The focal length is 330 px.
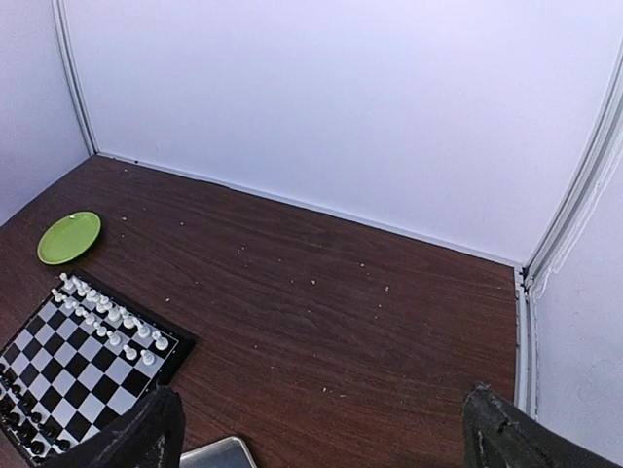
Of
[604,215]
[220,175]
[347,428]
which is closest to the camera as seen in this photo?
[347,428]

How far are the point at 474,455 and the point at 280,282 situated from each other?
0.430m

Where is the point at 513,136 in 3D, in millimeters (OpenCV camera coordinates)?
(300, -143, 429)

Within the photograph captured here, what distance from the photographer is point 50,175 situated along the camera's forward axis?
2.407 ft

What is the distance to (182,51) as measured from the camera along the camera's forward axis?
1.802 ft

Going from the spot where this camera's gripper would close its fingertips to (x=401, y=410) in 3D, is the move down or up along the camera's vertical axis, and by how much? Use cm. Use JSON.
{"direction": "down", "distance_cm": 16.0}

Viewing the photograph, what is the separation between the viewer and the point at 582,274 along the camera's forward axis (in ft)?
1.256

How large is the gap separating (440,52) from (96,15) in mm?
764

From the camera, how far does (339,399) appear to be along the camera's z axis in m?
0.361

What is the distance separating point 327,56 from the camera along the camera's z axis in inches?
18.45

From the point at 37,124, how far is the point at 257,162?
25.97 inches

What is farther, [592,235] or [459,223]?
[459,223]

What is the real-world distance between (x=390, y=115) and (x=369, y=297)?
0.283 meters

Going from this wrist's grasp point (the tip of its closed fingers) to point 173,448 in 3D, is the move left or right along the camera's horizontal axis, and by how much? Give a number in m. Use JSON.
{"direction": "left", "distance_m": 0.048}

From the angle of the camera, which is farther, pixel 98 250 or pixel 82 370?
pixel 98 250

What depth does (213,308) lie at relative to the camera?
45.4 centimetres

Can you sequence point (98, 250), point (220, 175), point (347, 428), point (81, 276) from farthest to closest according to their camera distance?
point (220, 175)
point (98, 250)
point (81, 276)
point (347, 428)

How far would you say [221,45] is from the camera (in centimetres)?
51.7

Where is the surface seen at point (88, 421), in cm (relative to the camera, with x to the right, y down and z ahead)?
(-27.8, 23.1, 28.9)

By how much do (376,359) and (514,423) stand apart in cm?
36.1

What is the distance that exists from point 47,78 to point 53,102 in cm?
7.5

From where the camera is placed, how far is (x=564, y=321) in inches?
15.47

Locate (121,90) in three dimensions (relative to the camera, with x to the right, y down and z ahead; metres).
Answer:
(-0.483, -0.348, 0.669)

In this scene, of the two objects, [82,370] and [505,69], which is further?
[505,69]

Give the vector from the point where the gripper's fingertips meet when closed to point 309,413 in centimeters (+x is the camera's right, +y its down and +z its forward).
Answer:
(-1.0, 15.7, 25.3)

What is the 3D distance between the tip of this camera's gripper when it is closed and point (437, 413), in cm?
33.4

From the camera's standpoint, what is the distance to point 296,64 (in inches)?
19.51
